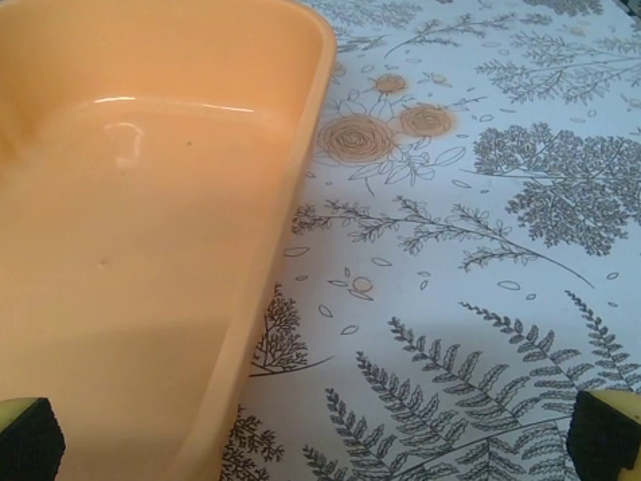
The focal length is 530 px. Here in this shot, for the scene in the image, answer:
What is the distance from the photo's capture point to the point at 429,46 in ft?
1.099

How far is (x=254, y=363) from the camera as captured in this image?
0.619ft

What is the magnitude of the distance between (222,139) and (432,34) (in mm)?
171

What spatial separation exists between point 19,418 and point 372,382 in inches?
4.88

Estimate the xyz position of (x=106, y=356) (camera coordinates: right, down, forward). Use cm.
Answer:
(-7.6, 4.1, 18.5)

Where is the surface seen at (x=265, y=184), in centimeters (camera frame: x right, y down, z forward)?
(-2.6, -2.6, 24.2)

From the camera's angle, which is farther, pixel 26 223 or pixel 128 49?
pixel 128 49

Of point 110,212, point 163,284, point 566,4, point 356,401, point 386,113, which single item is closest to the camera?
point 356,401

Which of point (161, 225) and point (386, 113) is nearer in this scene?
point (161, 225)

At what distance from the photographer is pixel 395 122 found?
0.922 feet

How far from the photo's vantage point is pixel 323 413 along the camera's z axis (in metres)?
0.177

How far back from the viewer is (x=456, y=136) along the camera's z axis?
10.81 inches

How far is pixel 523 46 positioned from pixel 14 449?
0.350m

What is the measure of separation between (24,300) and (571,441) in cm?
19.0

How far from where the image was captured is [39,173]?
0.245m

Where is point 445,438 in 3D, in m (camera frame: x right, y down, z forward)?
(0.040, 0.064, 0.172)

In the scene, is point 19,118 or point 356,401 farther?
point 19,118

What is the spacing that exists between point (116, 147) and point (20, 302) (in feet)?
0.307

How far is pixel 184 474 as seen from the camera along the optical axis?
10.2 cm

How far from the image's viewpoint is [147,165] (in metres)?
0.250

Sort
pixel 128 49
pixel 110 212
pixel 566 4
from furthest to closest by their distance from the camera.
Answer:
1. pixel 566 4
2. pixel 128 49
3. pixel 110 212

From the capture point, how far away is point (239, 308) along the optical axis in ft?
0.410

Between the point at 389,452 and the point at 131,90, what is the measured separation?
0.218 m
